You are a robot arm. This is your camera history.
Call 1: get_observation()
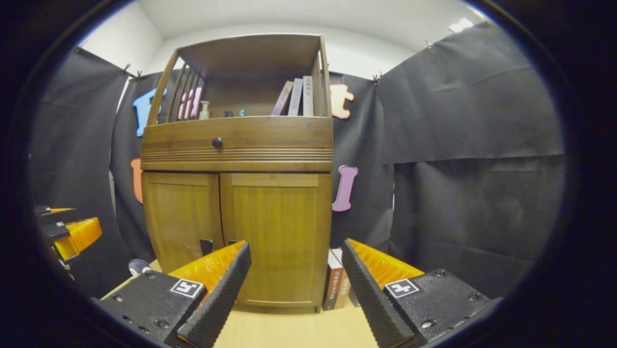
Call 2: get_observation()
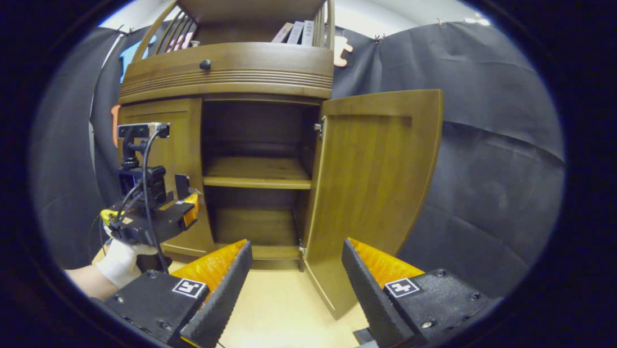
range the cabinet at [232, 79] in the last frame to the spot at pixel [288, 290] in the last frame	0.67 meters
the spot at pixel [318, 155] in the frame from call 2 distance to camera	0.39 meters
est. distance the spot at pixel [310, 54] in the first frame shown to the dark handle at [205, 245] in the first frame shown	0.84 meters
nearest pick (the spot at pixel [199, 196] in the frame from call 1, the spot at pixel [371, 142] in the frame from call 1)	The spot at pixel [199, 196] in the frame from call 1
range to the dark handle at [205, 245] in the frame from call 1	0.36 meters
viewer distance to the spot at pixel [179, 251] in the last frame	0.41 meters
